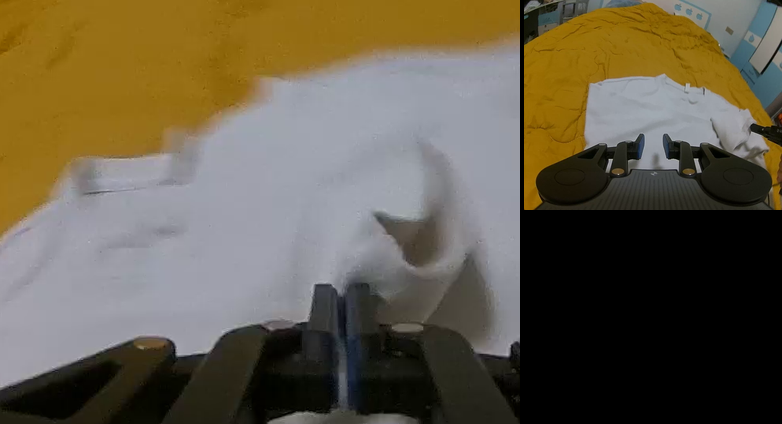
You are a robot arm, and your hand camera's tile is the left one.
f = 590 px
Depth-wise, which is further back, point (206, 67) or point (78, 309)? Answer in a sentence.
In this photo, of point (206, 67) and point (78, 309), the more distant one is point (206, 67).

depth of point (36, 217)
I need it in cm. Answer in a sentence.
In camera coordinates, point (36, 217) has a depth of 40.1 centimetres.

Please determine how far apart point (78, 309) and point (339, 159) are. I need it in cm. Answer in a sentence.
The vector from point (78, 309) to point (339, 159) has a length of 16.9 centimetres.

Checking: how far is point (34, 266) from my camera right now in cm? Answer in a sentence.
The range from the camera to point (34, 266) is 37.2 centimetres.

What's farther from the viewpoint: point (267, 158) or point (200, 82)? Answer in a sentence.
Of the two, point (267, 158) and point (200, 82), the farther is point (200, 82).

